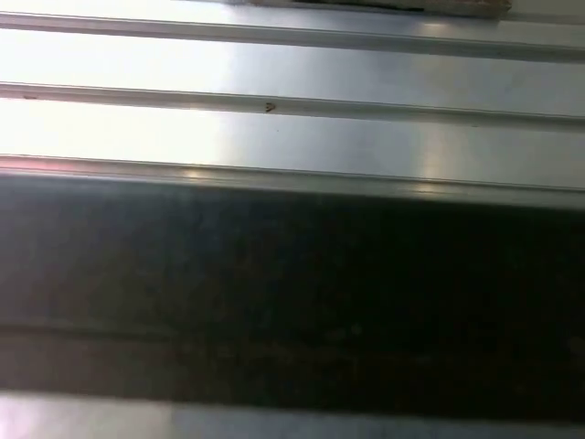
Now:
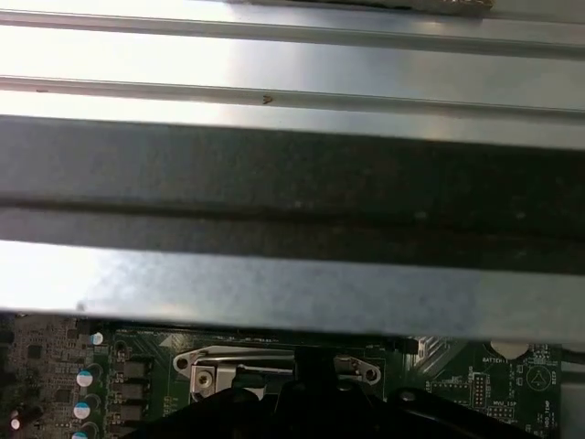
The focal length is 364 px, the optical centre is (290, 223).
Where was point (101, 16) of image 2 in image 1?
[92, 17]
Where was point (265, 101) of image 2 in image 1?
[268, 109]
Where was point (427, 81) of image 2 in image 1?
[441, 88]
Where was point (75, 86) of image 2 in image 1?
[62, 92]
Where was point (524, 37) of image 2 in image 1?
[545, 41]
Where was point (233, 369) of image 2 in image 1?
hidden
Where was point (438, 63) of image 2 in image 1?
[453, 68]
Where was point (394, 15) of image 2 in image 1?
[405, 17]
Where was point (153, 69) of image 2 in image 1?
[146, 74]
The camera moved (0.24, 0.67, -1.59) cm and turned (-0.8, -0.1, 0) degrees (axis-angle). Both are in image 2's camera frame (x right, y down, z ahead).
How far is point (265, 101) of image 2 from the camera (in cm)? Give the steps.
In image 1: (268, 109)
Lens distortion: small
With the camera's turn undone = (268, 109) rotated by (0.8, 0.1, 0) degrees = (269, 103)
Shift in x = 269 - 265 = 4 px, too small to triangulate
Depth ≈ 21.4 cm
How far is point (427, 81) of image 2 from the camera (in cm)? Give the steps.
In image 1: (441, 88)
Lens distortion: small
With the camera's turn undone = (441, 88) rotated by (0.8, 0.1, 0) degrees = (443, 82)
Shift in x = 443 - 427 = 16 px
Pixels from centre = 443 - 290 = 153 px
Depth = (focal length * move right - pixels from centre * move ahead) / shift = (364 * 0.24 - 153 * (-1.59)) / 16 = (87.36 - (-243.27)) / 16 = 330.63 / 16 = 20.7 cm
